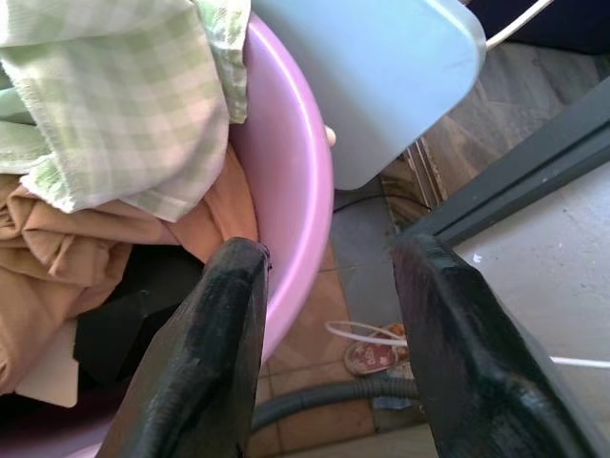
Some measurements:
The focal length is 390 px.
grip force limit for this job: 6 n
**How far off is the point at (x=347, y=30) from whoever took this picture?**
24.9 cm

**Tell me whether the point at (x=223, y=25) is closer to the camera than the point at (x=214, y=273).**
No

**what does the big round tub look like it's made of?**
it looks like it's made of smooth plastic.

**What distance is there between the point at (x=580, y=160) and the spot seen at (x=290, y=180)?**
47.4 cm

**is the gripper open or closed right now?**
it's open, with a wide gap between the two fingers.

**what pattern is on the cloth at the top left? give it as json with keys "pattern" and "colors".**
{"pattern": "checked", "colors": ["light green", "white"]}

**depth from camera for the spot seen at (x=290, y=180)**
22.6 cm

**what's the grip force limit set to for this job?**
6 n

